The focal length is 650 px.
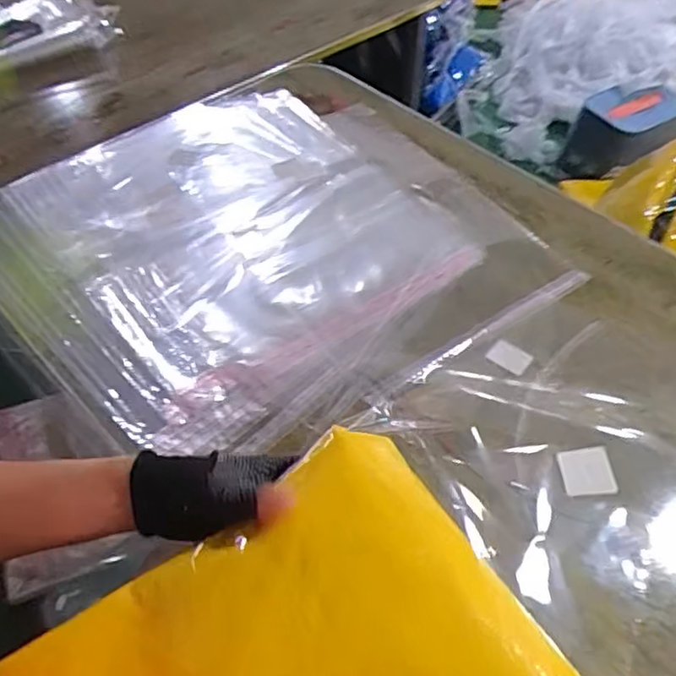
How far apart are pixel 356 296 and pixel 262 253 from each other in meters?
0.13

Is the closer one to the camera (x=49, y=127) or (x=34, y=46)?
(x=49, y=127)

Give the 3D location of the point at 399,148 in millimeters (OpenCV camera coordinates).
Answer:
(82, -254, 874)

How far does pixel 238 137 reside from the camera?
88.9 cm

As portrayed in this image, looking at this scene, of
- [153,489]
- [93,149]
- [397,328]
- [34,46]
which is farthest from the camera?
[34,46]

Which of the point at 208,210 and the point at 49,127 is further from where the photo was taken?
the point at 49,127

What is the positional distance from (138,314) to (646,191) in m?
0.98

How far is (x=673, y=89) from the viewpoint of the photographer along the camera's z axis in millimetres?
1617

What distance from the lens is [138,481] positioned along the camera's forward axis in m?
0.43

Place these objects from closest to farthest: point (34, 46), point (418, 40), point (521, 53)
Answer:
point (34, 46) → point (418, 40) → point (521, 53)

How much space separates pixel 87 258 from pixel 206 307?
152mm

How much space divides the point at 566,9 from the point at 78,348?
1.74 m

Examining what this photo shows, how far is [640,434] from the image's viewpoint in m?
0.59

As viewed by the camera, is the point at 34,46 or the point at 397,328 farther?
the point at 34,46

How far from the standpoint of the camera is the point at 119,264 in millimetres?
728

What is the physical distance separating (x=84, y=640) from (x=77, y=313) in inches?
15.12

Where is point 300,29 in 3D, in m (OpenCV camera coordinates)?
(-0.065, -0.530, 1.121)

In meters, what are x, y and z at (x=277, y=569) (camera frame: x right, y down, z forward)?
(-0.035, 0.134, 0.379)

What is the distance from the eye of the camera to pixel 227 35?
1.07 meters

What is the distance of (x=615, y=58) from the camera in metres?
1.76

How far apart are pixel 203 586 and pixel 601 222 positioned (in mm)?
621

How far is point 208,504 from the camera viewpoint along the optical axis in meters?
0.43

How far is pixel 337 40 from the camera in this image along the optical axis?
107.7 centimetres
